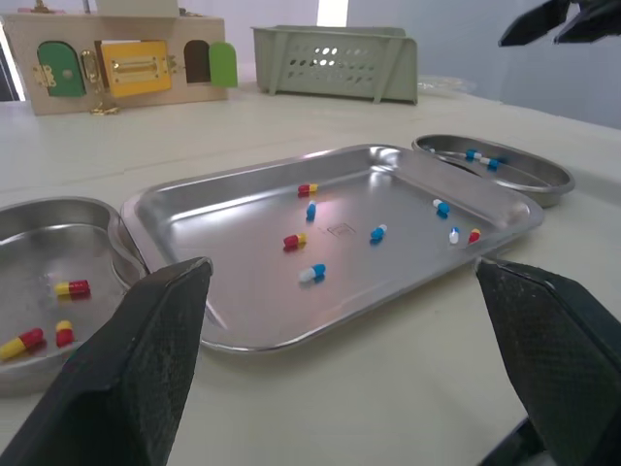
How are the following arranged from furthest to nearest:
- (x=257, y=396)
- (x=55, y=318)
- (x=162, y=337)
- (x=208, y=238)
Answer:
(x=208, y=238) → (x=55, y=318) → (x=257, y=396) → (x=162, y=337)

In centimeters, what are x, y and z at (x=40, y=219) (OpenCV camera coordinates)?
(-20.5, -1.0, 28.1)

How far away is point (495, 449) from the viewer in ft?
0.511

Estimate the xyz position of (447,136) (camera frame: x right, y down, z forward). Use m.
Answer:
(0.169, -0.123, 0.484)

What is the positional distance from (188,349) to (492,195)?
1.071 feet

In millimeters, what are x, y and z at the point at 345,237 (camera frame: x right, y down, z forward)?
(25, 3, 302)

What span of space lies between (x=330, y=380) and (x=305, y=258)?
10.7 cm

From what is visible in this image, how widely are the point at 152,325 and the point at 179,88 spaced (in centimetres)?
66.3

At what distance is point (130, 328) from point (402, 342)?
16.6 centimetres

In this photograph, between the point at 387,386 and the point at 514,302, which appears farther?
the point at 387,386

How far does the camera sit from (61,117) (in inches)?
21.93

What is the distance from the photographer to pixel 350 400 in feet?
0.567

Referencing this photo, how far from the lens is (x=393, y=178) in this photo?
16.17 inches

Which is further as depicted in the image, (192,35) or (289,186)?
(192,35)

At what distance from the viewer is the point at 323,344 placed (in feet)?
0.653

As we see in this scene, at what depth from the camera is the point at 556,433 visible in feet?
0.232

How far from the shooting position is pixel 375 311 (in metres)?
0.222

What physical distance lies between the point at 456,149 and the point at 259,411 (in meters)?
0.418

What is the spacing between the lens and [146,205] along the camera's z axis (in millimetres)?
289

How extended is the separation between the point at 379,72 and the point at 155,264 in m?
0.599

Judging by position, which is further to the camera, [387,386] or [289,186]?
[289,186]

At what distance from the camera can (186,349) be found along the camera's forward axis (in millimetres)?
82

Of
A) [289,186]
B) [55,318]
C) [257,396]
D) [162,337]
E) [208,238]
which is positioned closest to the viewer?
[162,337]
